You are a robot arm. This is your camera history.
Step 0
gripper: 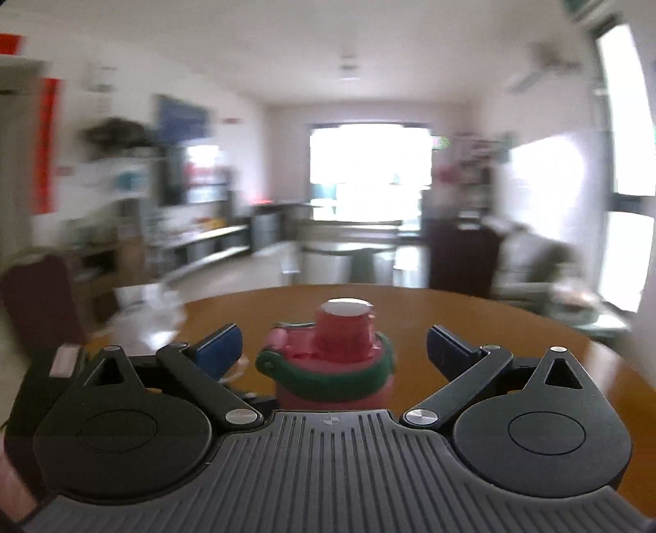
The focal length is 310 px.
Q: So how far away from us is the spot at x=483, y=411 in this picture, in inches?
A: 2.3
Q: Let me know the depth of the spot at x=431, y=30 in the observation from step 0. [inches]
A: 84.9
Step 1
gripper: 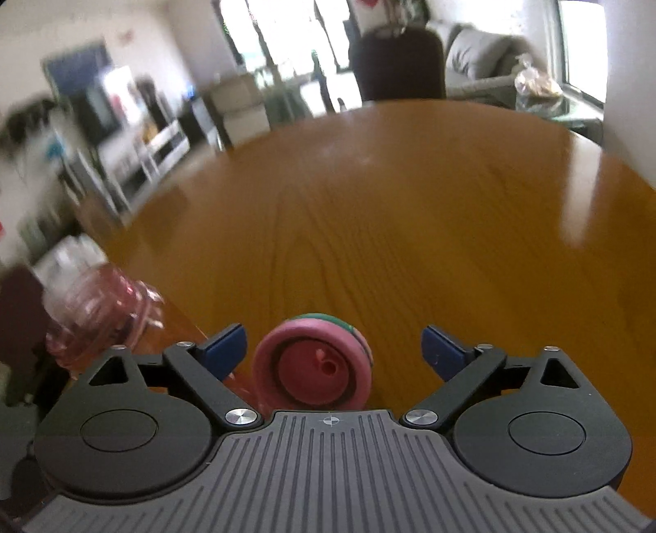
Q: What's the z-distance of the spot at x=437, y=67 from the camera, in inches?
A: 40.5
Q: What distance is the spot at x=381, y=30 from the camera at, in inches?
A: 40.5
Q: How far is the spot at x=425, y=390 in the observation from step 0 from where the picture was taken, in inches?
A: 14.5
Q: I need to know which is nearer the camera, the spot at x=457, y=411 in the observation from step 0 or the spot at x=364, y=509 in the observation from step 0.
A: spot at x=364, y=509 in the observation from step 0
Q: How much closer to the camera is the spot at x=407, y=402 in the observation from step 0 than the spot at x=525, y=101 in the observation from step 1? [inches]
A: 37.3
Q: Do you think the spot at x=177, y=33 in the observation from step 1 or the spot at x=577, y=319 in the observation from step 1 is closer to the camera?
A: spot at x=577, y=319 in the observation from step 1
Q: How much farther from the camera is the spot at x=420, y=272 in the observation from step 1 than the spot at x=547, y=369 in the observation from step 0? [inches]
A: 7.9
